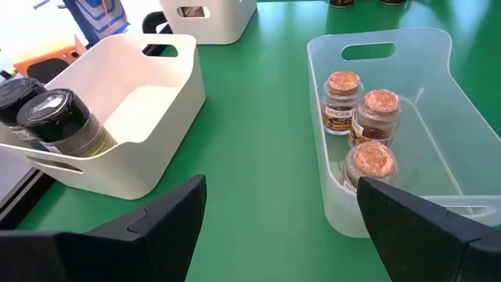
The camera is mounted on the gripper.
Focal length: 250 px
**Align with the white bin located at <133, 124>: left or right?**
left

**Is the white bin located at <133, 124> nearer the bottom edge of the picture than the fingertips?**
no

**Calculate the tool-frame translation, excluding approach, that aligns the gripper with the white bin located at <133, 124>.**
left 16.9 centimetres, down 3.5 centimetres

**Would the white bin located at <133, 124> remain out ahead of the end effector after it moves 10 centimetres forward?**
yes

